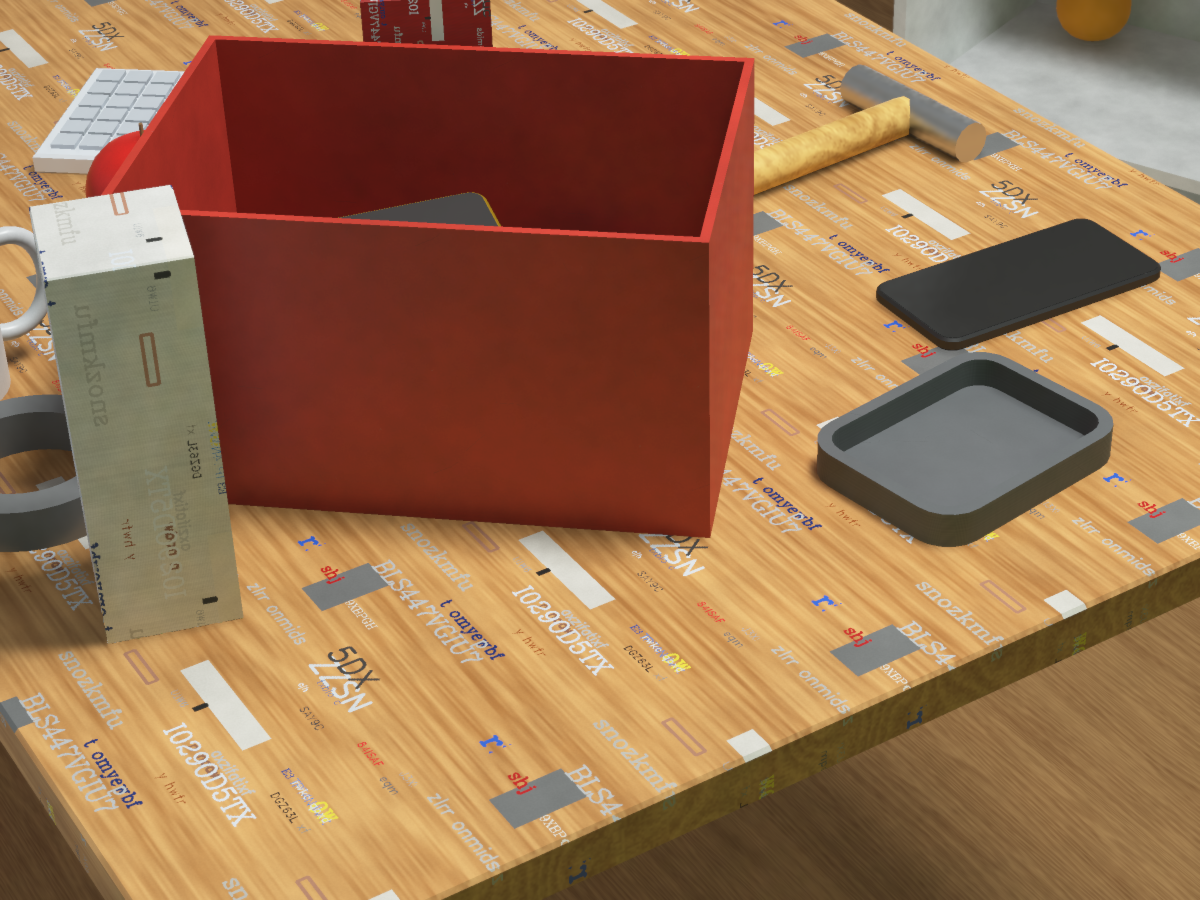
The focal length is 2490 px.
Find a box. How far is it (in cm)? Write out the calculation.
Position in the image: (139, 410)
Edge pixels: (104, 195), (181, 629)
Size in the image = sqrt((181 - 104)^2 + (629 - 195)^2) = 441 px
Actual size: about 21.3 cm
Depth = focal length * actual size / size in the image = 2490 * 21.3 / 441 = 120.3 cm
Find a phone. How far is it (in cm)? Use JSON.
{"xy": [1017, 283], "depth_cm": 143.4}
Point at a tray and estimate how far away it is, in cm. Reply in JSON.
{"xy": [964, 448], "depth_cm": 130.5}
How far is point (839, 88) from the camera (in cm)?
167.0
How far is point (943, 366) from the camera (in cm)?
134.1
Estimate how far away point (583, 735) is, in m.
1.128
